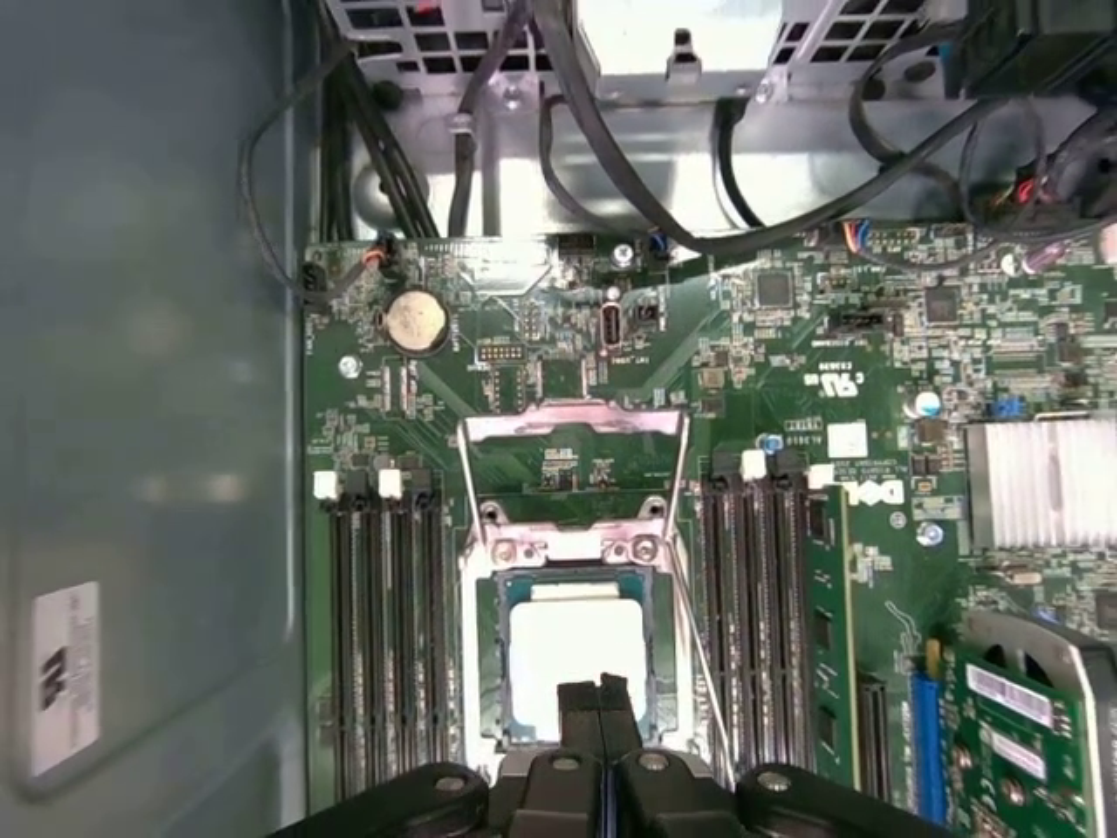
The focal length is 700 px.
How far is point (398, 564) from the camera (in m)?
0.230
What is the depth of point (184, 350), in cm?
16.5
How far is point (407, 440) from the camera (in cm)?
23.5
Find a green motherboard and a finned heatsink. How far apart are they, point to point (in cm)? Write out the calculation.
Green motherboard: pixel (672, 470), depth: about 23.7 cm
Finned heatsink: pixel (1041, 475), depth: about 22.5 cm
Gap in the image plane: about 12.0 cm
Depth gap = 23.7 - 22.5 = 1.2 cm
Straight-line distance = sqrt(gap in the image plane^2 + depth gap^2) = sqrt(12.0^2 + 1.2^2) = 12.1 cm
